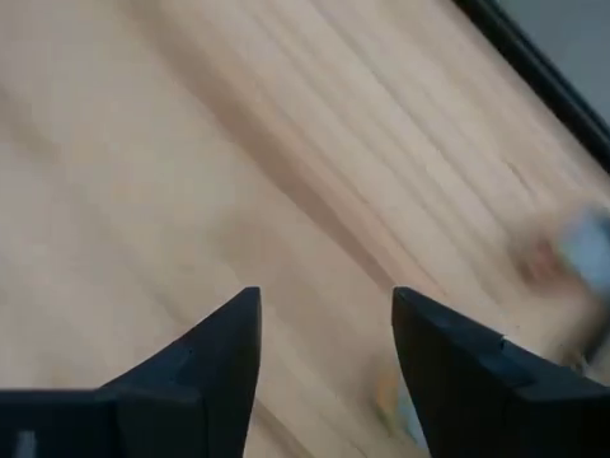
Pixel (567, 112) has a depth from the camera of 424 millimetres.
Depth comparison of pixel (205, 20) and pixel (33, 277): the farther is pixel (205, 20).
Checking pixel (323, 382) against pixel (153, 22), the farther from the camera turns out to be pixel (153, 22).
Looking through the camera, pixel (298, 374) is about 302 millimetres away.
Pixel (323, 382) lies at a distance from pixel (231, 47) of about 292 millimetres.
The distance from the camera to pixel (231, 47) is 366 millimetres.
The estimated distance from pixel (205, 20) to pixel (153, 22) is 45 millimetres.
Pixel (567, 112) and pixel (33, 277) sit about 500 millimetres from each other.
